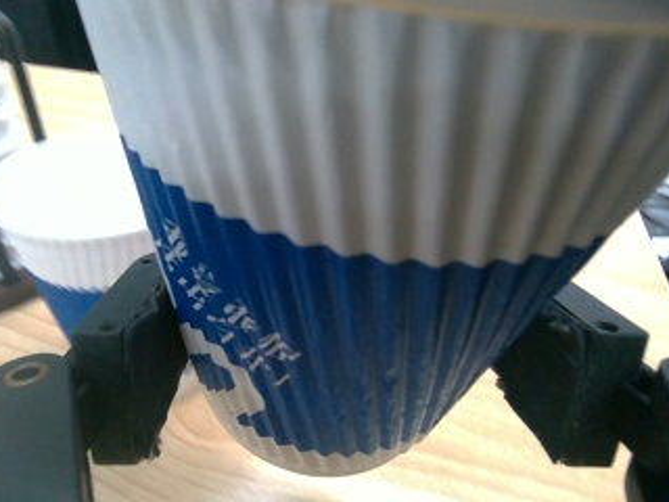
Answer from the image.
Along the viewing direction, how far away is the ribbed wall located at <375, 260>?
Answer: 49mm
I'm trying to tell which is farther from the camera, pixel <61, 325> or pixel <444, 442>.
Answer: Pixel <444, 442>
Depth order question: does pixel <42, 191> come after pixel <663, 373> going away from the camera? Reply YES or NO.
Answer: YES
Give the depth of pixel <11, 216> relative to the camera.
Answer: 126mm
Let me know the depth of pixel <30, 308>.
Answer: 218mm
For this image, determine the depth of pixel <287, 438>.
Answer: 76mm
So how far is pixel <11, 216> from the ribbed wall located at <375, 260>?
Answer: 127mm
